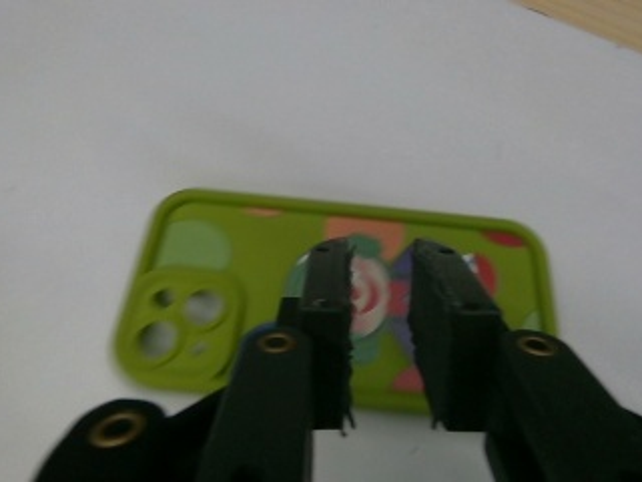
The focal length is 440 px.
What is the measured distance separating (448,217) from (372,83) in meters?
0.09

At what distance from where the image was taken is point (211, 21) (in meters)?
0.24

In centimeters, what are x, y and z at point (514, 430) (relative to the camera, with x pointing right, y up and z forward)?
(2.8, -2.8, 6.2)

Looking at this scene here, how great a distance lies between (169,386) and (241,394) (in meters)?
0.09

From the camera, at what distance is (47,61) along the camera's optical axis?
0.741 ft

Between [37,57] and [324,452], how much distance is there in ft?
0.77

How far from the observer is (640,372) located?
5.98 inches

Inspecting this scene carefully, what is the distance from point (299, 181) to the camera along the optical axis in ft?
0.63

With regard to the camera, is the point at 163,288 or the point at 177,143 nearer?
the point at 163,288

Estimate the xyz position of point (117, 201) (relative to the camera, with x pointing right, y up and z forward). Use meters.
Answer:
(-0.086, 0.016, 0.186)

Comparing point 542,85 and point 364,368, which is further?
point 542,85

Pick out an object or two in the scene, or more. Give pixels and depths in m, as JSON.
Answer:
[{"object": "green phone case", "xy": [243, 292], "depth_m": 0.157}]

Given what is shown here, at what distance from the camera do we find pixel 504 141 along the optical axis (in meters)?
0.20

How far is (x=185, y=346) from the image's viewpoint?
0.483 ft

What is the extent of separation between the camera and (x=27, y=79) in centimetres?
22.0

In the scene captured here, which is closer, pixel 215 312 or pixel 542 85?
pixel 215 312

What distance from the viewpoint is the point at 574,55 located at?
0.23m

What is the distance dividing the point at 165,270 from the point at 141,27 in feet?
0.51
